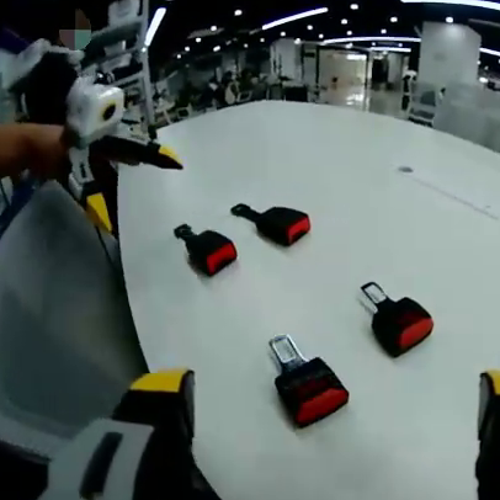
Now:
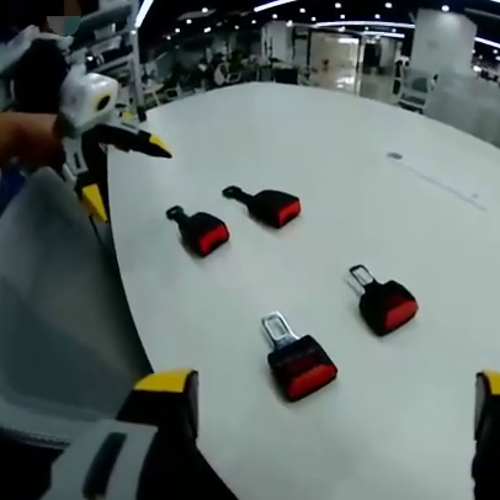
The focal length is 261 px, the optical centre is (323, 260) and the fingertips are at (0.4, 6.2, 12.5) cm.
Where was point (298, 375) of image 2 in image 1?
[307, 399]
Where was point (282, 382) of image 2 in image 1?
[291, 407]
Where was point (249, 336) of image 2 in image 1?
[256, 358]
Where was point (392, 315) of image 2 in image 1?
[406, 334]
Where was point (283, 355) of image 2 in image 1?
[291, 378]
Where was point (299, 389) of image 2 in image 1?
[309, 414]
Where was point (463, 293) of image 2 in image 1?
[478, 306]
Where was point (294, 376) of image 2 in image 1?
[303, 400]
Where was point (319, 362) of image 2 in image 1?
[329, 386]
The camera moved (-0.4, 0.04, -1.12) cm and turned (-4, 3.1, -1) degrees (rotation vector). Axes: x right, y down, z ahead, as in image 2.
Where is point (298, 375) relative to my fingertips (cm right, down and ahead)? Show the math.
Same point in image 1: (307, 399)
Lens distortion: too large to triangulate
Depth by eye ≈ 20.2 cm
Right of the camera ≈ -2.0 cm
Down from the camera ≈ 9.5 cm
Offset = (right, down, depth) - fingertips = (-2.0, 9.5, 20.2) - (0.4, 6.2, 12.5) = (-2.4, 3.3, 7.7) cm
Would closing now pinch that exact spot? no
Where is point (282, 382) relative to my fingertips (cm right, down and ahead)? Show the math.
Same point in image 1: (291, 407)
Lens distortion: too large to triangulate
Depth by eye ≈ 20.1 cm
Right of the camera ≈ -3.4 cm
Down from the camera ≈ 10.2 cm
Offset = (right, down, depth) - fingertips = (-3.4, 10.2, 20.1) - (0.4, 6.2, 12.5) = (-3.8, 4.0, 7.6) cm
Would closing now pinch that exact spot? no
